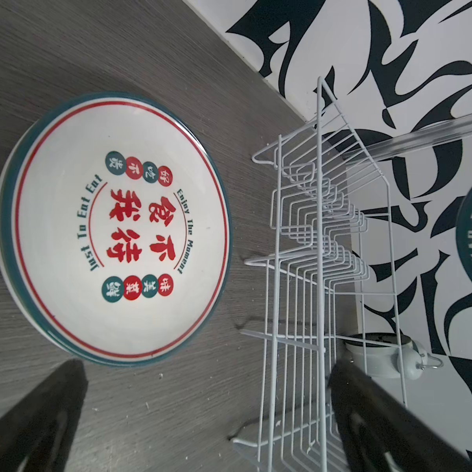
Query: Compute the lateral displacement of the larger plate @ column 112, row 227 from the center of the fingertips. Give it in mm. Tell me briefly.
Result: Something like 73 mm left.
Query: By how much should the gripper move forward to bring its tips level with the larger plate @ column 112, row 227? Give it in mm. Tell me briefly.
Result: About 130 mm.
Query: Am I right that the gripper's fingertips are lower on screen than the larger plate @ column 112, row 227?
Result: Yes.
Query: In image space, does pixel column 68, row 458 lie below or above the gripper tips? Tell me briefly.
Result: Pixel column 68, row 458 appears below the gripper tips in the camera image.
